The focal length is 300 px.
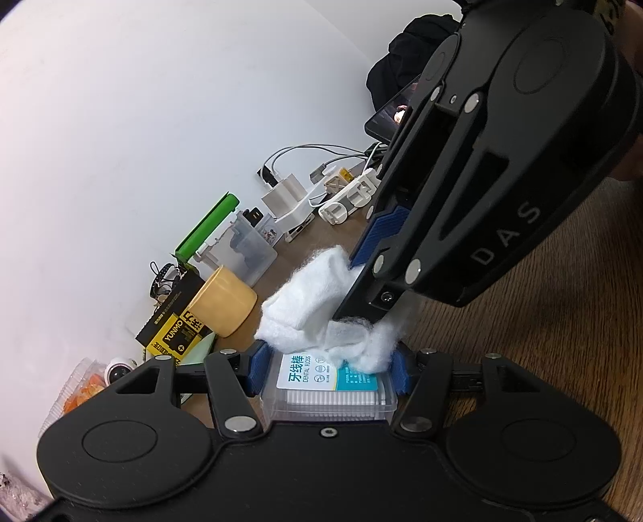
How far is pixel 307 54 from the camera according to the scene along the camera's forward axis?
2.712 ft

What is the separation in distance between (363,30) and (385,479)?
3.929 ft

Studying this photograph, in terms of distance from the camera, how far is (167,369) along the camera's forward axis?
83mm

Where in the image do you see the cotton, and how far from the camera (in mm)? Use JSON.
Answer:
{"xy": [322, 309], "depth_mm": 117}

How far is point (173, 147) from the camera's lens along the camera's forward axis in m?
0.628

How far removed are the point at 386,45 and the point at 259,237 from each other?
33.63 inches

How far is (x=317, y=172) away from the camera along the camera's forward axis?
2.114 ft

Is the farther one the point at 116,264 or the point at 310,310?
the point at 116,264

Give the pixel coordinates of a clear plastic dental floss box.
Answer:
(328,388)

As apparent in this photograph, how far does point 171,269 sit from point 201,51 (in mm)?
639

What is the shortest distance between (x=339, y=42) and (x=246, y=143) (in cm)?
60.1

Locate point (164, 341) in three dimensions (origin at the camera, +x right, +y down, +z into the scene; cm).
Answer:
(-33.9, 15.6, 52.2)

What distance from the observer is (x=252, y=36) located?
0.728m

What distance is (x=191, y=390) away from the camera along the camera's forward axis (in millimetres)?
92

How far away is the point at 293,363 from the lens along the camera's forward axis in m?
0.119

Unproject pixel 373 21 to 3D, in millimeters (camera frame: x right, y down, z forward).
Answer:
(146, -863, 791)

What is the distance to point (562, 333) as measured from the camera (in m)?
0.107

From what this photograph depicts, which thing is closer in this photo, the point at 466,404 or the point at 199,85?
the point at 466,404

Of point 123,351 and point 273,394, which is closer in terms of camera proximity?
point 273,394
